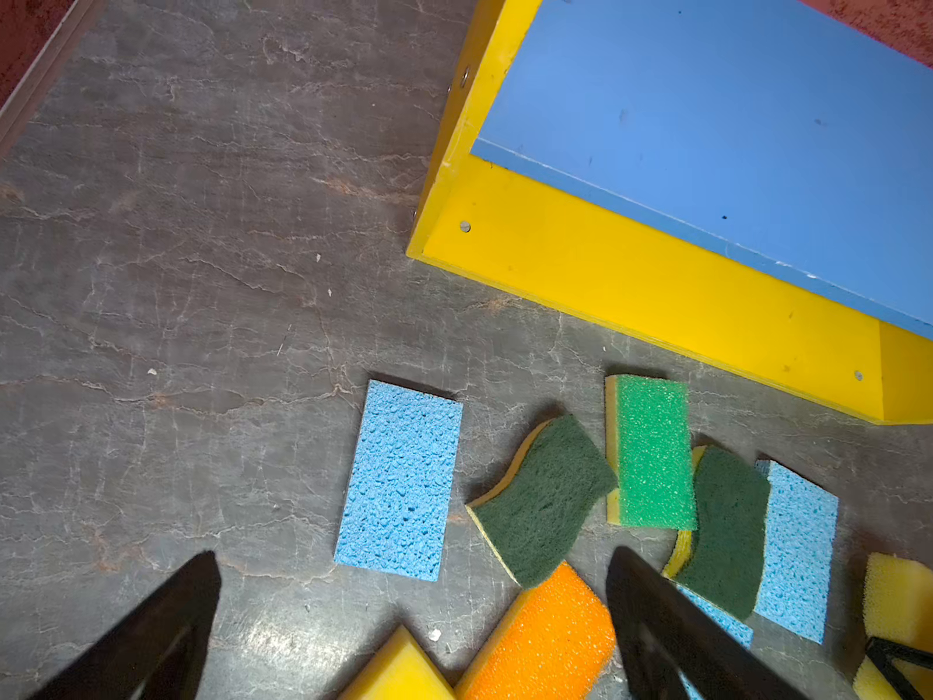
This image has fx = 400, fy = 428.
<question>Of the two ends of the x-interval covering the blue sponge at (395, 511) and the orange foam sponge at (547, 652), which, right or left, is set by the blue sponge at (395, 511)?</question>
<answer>left</answer>
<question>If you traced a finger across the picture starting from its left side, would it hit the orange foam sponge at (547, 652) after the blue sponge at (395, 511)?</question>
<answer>yes</answer>
